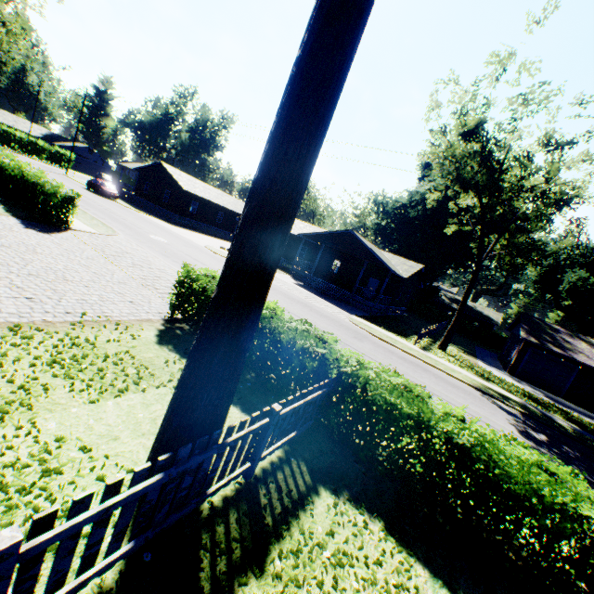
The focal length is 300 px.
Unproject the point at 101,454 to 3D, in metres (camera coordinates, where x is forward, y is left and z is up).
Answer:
(4.07, 2.68, -2.16)

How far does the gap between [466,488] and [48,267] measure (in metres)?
12.2

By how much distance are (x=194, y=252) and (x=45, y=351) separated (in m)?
17.7

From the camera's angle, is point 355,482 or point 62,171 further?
point 62,171

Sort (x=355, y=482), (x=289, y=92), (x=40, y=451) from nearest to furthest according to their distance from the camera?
(x=289, y=92) < (x=40, y=451) < (x=355, y=482)

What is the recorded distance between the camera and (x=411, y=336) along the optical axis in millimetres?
24656

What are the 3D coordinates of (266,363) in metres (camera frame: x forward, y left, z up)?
(7.25, 0.74, -1.62)

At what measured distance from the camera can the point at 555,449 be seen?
1175cm

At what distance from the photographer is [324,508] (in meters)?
4.67

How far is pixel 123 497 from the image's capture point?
8.35 feet

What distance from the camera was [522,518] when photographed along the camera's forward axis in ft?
15.4

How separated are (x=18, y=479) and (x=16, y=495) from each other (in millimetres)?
211

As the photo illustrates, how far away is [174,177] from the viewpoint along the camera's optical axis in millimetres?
38625

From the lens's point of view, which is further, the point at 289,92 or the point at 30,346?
the point at 30,346

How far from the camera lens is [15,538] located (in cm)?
186

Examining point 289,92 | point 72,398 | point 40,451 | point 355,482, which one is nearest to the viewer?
point 289,92

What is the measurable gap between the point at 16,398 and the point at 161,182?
43000 mm

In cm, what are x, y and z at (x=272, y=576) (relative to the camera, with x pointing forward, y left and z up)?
(343, 28, -324)

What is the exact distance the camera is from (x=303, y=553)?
3.86m

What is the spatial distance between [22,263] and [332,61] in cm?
1057

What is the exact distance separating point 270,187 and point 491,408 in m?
15.4

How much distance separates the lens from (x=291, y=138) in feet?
9.94

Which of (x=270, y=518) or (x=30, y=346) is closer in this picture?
(x=270, y=518)
